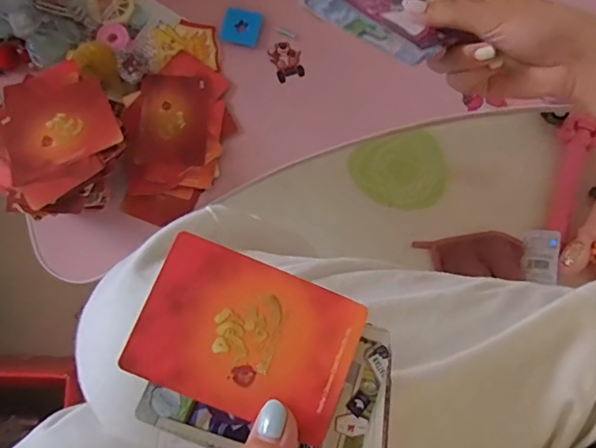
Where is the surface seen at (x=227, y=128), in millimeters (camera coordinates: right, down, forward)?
(-64, -87, 463)

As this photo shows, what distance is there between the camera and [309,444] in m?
0.20

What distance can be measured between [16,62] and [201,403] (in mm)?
418

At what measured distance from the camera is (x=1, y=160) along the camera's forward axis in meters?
0.39

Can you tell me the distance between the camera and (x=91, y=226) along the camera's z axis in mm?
442

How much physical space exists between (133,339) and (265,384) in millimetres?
55

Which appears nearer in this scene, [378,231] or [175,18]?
[175,18]

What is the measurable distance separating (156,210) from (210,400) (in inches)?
11.08

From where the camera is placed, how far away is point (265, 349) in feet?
0.67

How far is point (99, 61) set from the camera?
1.451 ft

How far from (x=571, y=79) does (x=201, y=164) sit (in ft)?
0.94

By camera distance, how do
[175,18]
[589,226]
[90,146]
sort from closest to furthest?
[90,146]
[175,18]
[589,226]

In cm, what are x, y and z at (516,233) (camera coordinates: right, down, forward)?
(31.5, 1.4, 73.3)

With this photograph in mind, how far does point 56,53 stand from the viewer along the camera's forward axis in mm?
460

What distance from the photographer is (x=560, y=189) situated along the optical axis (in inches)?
30.48

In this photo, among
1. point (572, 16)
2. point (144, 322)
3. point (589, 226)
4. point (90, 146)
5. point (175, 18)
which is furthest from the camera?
point (589, 226)

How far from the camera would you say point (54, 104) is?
401 mm

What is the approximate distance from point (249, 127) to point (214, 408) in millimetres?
317

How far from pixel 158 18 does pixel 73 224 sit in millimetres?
211

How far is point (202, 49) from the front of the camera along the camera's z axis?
0.48 meters

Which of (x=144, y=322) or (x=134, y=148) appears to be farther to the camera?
(x=134, y=148)

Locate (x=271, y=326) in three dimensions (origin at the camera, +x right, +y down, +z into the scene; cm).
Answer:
(-1.1, 4.1, 20.5)

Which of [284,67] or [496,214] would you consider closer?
[284,67]
